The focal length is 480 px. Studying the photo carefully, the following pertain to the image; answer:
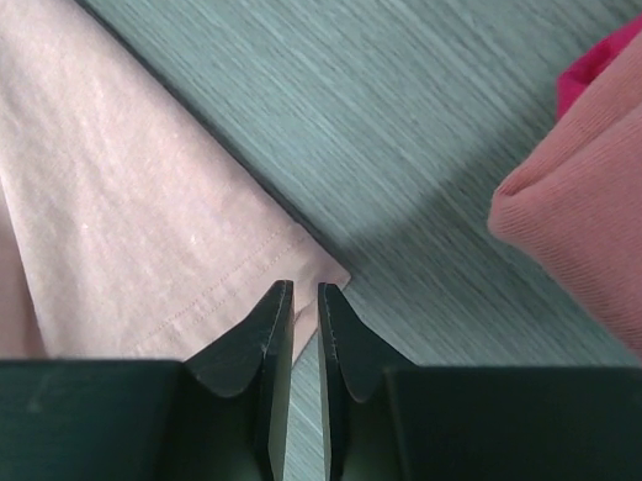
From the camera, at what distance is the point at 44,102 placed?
0.175 m

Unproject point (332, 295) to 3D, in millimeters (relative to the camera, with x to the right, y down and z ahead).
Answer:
(3, 14, 128)

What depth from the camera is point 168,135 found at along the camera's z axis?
0.544ft

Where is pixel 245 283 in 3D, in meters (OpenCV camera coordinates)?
(-0.027, 0.015, 0.175)

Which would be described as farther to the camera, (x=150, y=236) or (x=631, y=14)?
(x=150, y=236)

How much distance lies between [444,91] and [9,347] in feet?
0.632

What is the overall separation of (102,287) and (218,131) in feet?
0.269

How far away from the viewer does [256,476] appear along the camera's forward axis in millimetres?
71

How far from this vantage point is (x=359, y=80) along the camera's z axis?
0.148 metres

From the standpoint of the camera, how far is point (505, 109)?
138 millimetres

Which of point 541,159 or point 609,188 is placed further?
point 541,159

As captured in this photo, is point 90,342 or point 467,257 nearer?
point 467,257

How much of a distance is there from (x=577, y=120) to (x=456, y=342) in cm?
8.8

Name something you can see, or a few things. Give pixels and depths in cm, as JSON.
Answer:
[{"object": "folded coral t-shirt", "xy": [606, 186], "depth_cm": 7.7}]

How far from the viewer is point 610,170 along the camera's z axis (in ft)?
0.251

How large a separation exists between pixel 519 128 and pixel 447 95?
22 mm

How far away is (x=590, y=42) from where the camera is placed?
12.7cm

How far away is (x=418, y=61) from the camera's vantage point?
0.141 metres
